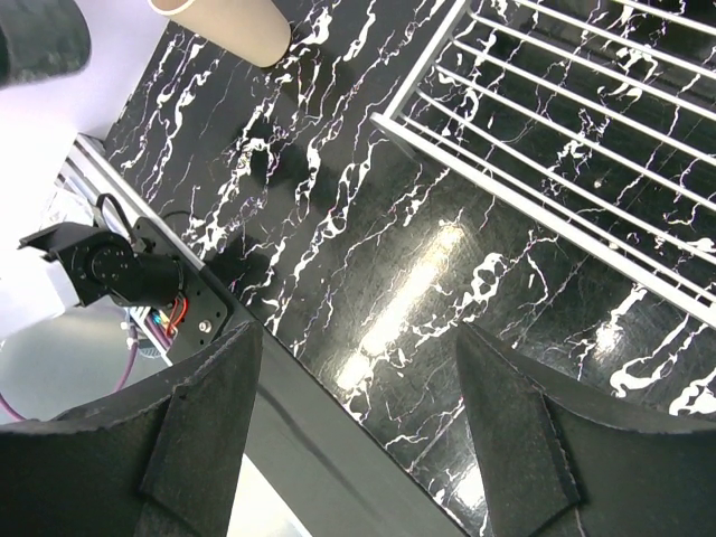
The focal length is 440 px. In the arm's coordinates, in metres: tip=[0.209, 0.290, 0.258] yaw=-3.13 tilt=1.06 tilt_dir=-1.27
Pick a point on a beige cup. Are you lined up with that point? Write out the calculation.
Beige cup: pixel (250, 28)
Where the gripper would land, going straight down: (495, 328)
Offset right in the picture ≈ -0.209 m
Offset up in the picture ≈ 0.295 m
Picture right, in the arm's axes = (cos(yaw), sin(yaw)) = (cos(-3.13), sin(-3.13)) = (-1.000, -0.012)
Picture up, in the arm's axes = (-sin(yaw), cos(yaw)) = (0.012, -1.000)
Move = offset right × picture right + offset up × picture up = -0.209 × (-1.000, -0.012) + 0.295 × (0.012, -1.000) = (0.213, -0.292) m
Target = tip + move = (0.209, 0.290) + (0.213, -0.292) = (0.422, -0.002) m
Distance to move = √(0.213² + (-0.292)²) = 0.361 m
Lined up (within 0.02 m)? 0.361 ≥ 0.02, so no
